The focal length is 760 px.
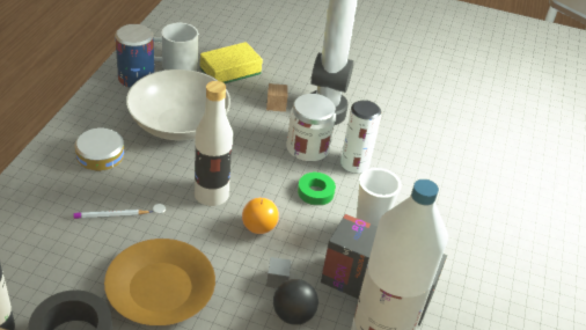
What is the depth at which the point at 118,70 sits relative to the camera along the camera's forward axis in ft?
4.89

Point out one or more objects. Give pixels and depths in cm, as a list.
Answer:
- pencil [109,213]: 123.9 cm
- can [360,136]: 132.1 cm

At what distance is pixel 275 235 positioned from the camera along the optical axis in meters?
1.25

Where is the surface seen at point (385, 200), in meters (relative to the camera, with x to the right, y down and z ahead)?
(0.144, 0.056, 1.195)

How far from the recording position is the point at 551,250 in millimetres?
1294

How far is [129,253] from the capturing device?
3.837ft

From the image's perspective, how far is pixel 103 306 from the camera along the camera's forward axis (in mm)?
1056

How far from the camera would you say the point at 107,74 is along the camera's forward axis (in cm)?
153.1

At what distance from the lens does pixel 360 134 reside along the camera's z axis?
1.32m

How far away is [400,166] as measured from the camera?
55.65 inches

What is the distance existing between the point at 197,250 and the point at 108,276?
14.3cm

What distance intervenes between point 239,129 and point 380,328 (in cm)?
54.6

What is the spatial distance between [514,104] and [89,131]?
862 millimetres

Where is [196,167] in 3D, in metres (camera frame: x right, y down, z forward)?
(-0.160, 0.004, 1.248)

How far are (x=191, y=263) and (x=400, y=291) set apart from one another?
354 millimetres

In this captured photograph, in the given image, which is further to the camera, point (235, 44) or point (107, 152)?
point (235, 44)
